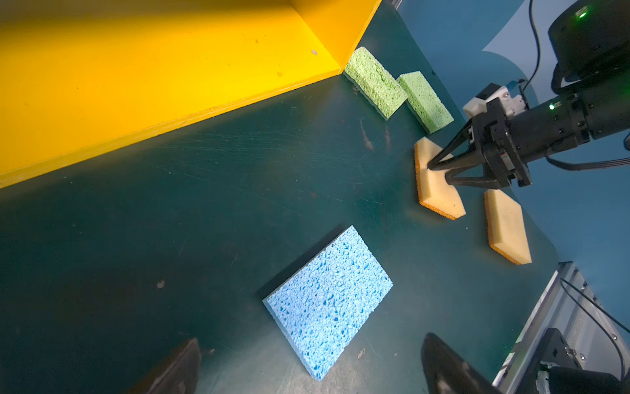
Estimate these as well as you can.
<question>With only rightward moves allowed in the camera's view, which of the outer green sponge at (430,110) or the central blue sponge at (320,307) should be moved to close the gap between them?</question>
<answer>the central blue sponge</answer>
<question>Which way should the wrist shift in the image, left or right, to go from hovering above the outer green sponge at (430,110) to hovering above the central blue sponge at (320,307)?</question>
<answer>left</answer>
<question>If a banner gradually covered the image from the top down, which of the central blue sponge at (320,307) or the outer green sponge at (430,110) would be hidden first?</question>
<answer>the outer green sponge</answer>
